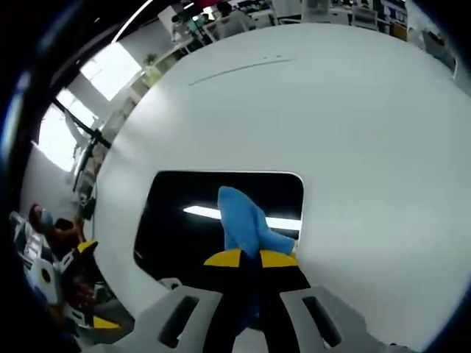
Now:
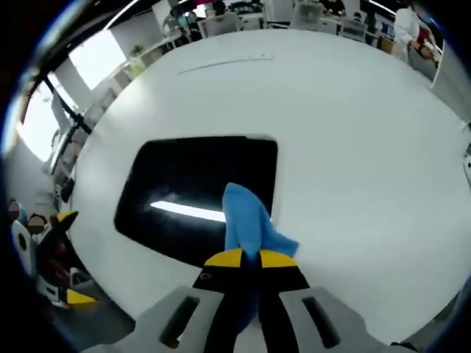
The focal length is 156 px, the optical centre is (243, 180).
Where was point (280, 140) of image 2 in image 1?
[306, 173]
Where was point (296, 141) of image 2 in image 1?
[325, 175]
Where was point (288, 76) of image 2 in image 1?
[312, 81]
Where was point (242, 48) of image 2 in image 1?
[258, 49]
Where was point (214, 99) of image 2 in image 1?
[229, 116]
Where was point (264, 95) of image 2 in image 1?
[286, 109]
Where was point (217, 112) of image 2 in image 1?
[233, 134]
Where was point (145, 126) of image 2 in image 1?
[159, 147]
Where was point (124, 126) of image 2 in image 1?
[140, 144]
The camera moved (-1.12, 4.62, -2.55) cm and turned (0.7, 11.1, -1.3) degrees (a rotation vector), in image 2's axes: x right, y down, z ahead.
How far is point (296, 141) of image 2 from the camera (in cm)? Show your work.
Match in image 1: (325, 175)
Lens distortion: too large to triangulate
Depth ~ 18.1 cm
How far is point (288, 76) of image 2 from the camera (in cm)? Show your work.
Match in image 1: (312, 81)
Lens distortion: too large to triangulate
Depth ~ 25.5 cm
